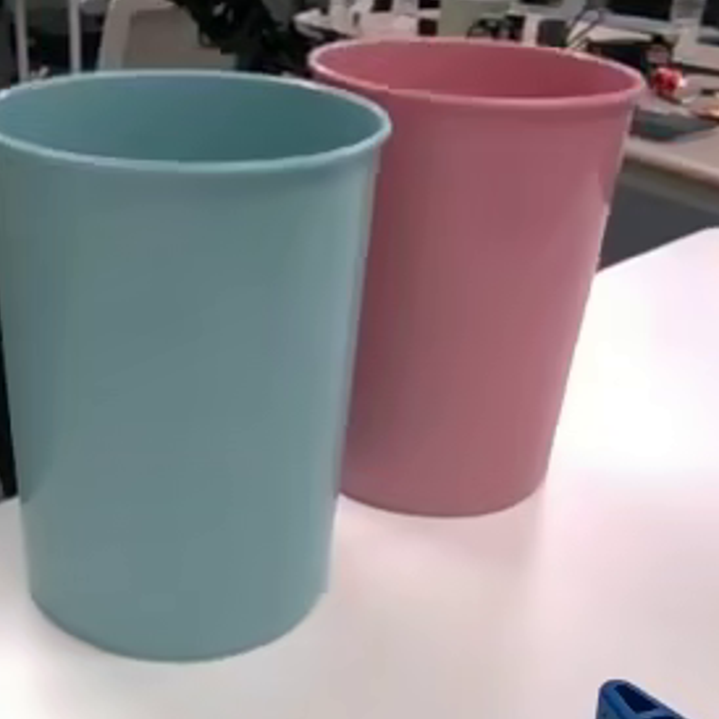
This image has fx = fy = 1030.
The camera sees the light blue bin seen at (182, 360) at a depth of 37.6 centimeters.
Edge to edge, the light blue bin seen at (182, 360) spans 14.0 centimeters.
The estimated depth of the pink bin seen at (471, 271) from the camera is 48.2 centimeters.
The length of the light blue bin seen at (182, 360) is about 26.8 centimeters.
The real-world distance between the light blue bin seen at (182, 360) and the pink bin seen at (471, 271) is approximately 17.6 centimeters.
